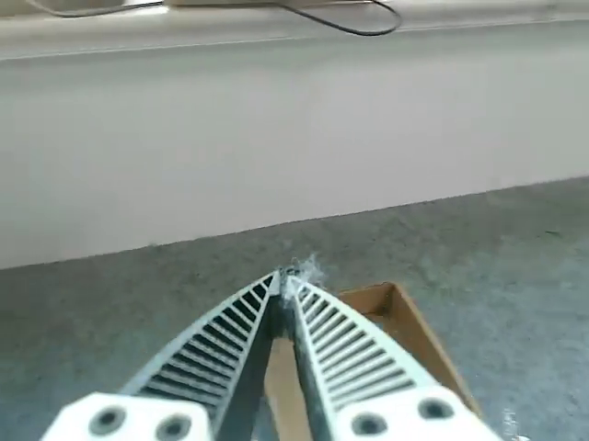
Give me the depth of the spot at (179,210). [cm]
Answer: Around 48.7 centimeters.
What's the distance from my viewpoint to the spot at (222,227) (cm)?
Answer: About 51.9 centimeters.
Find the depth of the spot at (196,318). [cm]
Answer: 42.8 centimeters.
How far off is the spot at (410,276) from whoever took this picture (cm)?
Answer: Approximately 47.4 centimeters.
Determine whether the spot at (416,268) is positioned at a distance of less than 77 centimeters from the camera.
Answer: Yep.
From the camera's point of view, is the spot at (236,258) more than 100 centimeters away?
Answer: Nope.
